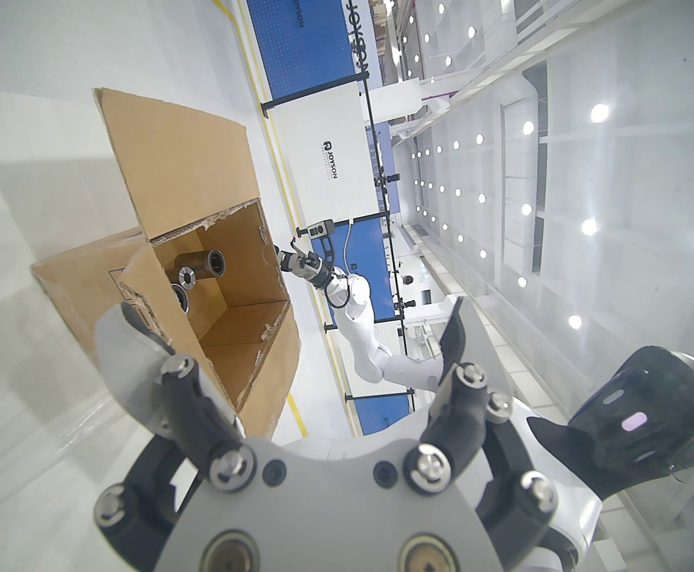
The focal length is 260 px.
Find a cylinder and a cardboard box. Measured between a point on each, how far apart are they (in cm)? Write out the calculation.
Cylinder: at (206, 262), depth ≈ 43.9 cm
Cardboard box: at (186, 166), depth ≈ 26.1 cm
Difference in the image plane ≈ 10.4 cm
Depth difference = 43.9 − 26.1 = 17.8 cm
Straight-line distance = √(difference in the image plane² + depth difference²) = √(10.4² + 17.8²) = 20.6 cm
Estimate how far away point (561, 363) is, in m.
4.907
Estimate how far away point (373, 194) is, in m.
2.961
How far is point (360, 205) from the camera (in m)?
3.037
